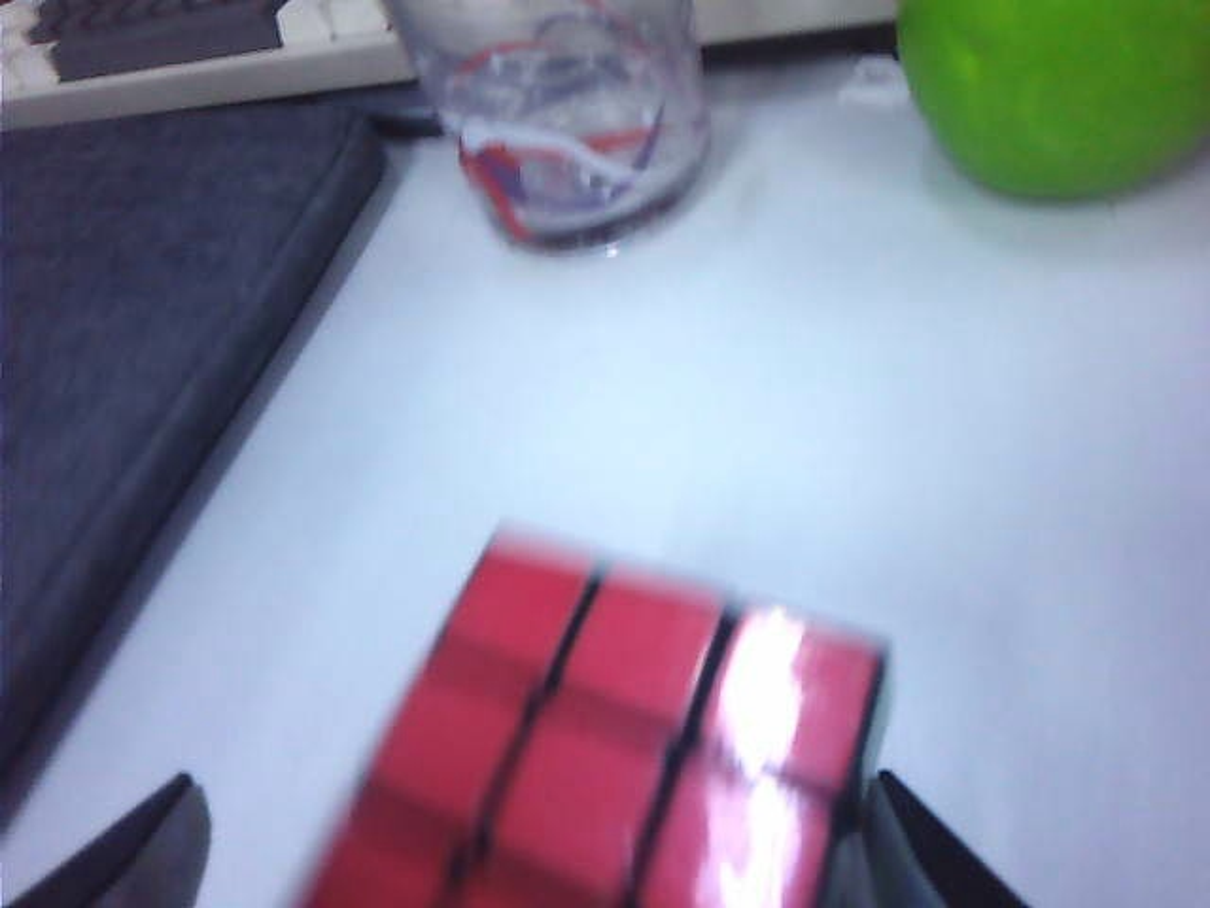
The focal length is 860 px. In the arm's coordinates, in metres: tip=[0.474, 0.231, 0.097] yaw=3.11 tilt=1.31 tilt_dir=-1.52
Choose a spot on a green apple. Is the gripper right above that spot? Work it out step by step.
Green apple: at (1061, 99)
Where the gripper would land: (544, 796)
Error right in the picture ≈ 0.098 m
Error up in the picture ≈ 0.140 m
Picture right, in the arm's axes = (cos(yaw), sin(yaw)) = (cos(3.11), sin(3.11)) = (-1.000, 0.032)
Picture up, in the arm's axes = (-sin(yaw), cos(yaw)) = (-0.032, -1.000)
Move = error right × picture right + error up × picture up = 0.098 × (-1.000, 0.032) + 0.140 × (-0.032, -1.000) = (-0.102, -0.137) m
Target = tip + move = (0.474, 0.231) + (-0.102, -0.137) = (0.372, 0.094) m
Length of the move = √((-0.102)² + (-0.137)²) = 0.171 m
Lined up (within 0.02 m)? 0.171 ≥ 0.02, so no
